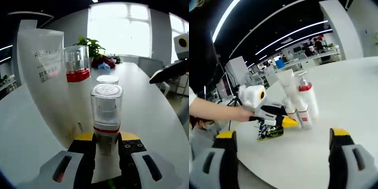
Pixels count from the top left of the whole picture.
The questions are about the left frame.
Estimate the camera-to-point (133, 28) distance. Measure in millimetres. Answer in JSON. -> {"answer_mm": 1417}
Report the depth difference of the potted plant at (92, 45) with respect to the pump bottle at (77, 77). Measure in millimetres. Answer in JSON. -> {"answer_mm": 635}
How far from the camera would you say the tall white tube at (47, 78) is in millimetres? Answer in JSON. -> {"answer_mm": 62}
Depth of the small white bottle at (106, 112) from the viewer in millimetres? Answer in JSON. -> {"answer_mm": 73}
